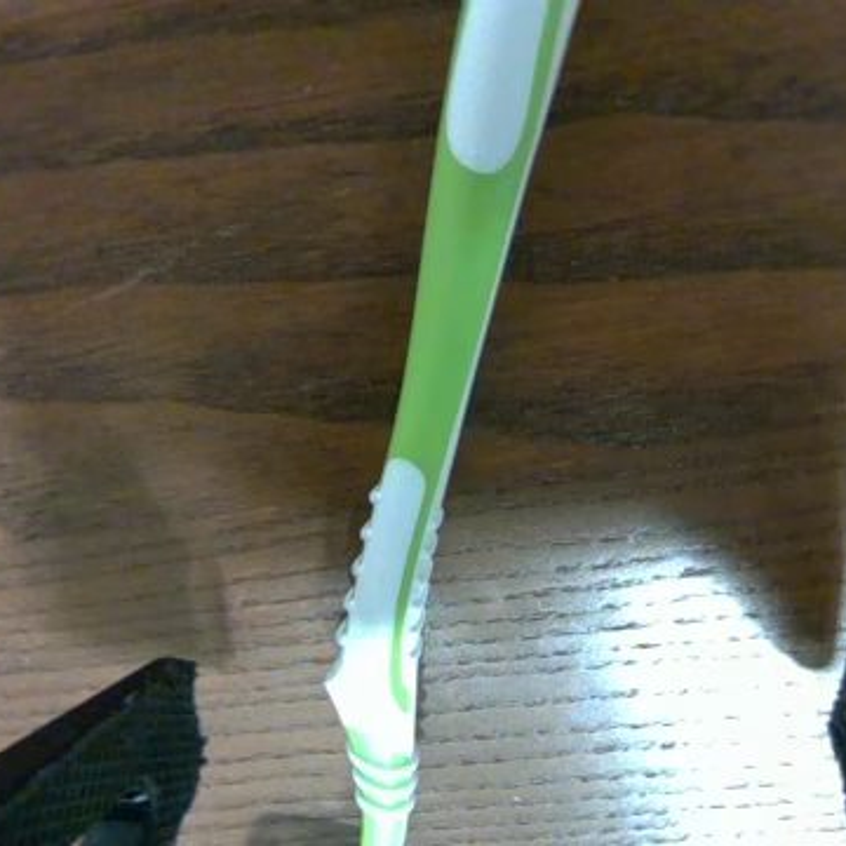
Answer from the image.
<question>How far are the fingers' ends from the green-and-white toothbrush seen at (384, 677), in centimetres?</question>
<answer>1.4</answer>
